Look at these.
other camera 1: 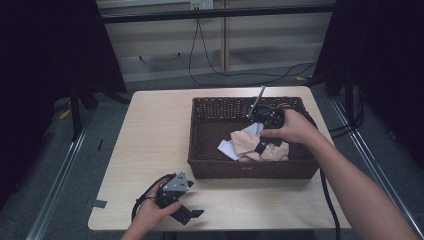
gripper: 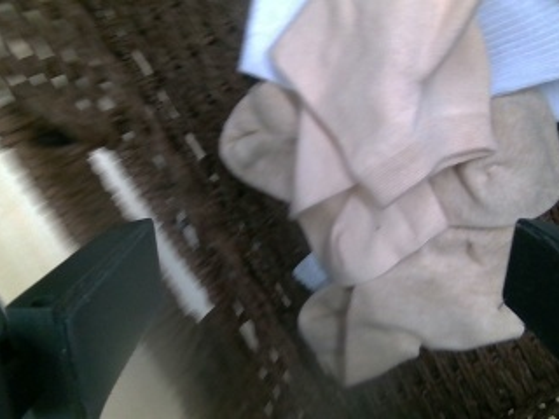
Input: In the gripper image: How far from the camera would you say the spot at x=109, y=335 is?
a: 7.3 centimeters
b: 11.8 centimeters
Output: a
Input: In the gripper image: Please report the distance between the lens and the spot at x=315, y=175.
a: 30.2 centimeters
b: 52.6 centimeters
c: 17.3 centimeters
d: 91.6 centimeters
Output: c
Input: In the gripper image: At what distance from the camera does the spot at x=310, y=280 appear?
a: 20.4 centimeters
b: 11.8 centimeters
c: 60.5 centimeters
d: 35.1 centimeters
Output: a
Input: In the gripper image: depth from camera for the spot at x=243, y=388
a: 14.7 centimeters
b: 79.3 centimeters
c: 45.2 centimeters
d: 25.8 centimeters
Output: a
